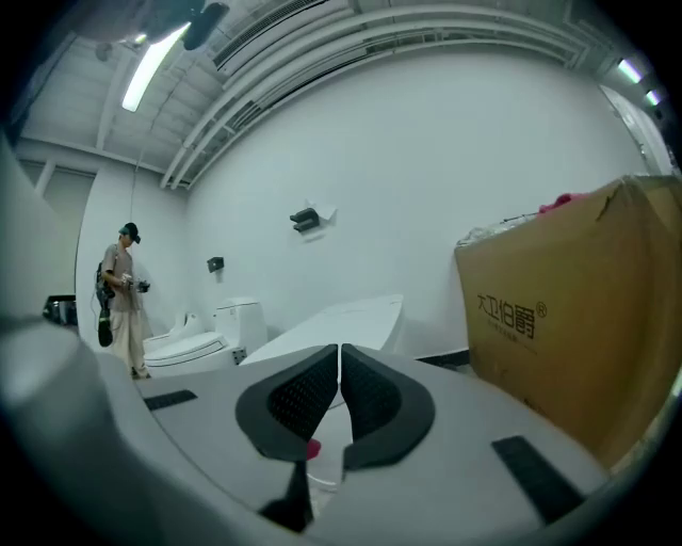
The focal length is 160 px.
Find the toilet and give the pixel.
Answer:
(341, 318)

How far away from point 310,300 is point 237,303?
1.493 feet

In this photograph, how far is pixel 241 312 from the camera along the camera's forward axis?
82.5 cm

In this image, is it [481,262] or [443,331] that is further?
[443,331]

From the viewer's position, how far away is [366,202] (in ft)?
2.965

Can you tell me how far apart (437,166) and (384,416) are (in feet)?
3.533

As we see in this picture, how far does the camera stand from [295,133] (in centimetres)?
110.9

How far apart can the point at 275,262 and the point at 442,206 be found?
3.750ft

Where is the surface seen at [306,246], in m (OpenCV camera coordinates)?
(-0.234, -0.143, 1.052)

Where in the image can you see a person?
(120, 293)

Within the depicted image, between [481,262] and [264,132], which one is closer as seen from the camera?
[481,262]

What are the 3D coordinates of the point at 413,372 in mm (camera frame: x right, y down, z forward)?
(37, 53, 70)

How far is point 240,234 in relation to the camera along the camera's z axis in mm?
1316

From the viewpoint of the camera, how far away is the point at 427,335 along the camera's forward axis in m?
0.780

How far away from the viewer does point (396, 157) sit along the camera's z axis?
82.9 centimetres

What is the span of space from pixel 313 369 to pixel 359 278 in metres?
0.849

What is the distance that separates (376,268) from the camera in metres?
0.886

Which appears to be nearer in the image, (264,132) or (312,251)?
(312,251)

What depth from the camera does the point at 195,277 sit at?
169.1 cm
